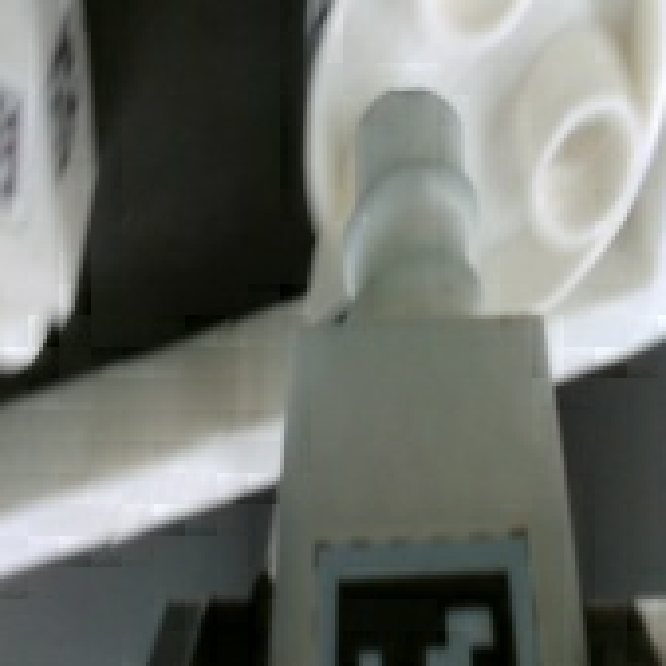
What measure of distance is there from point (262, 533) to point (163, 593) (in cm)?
5.5

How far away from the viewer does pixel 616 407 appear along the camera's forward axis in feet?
0.870

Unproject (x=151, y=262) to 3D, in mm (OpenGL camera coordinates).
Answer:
(-62, 14, -220)

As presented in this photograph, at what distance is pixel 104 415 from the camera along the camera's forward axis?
0.245 metres

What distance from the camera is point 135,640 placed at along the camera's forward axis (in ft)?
1.094

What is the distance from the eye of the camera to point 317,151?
0.617ft

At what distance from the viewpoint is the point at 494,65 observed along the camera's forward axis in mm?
179

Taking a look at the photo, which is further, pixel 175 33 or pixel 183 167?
pixel 183 167

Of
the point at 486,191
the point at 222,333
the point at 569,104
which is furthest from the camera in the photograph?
the point at 222,333

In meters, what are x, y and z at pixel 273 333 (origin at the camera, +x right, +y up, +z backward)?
(-0.022, 0.000, -0.235)

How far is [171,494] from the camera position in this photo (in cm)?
23.3

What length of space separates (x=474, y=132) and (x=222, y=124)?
0.257 feet

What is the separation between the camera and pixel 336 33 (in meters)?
0.171

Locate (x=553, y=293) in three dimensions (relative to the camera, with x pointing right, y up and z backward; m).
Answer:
(0.070, 0.007, -0.192)

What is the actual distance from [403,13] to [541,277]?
66mm

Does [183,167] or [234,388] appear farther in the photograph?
[234,388]

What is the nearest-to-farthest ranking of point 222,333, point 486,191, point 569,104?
point 569,104, point 486,191, point 222,333

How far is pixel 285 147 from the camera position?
20.1 centimetres

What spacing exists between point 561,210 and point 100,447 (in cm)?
17.2

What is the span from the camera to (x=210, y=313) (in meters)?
0.231

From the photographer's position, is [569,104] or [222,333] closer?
[569,104]

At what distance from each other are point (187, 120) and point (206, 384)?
0.064 metres
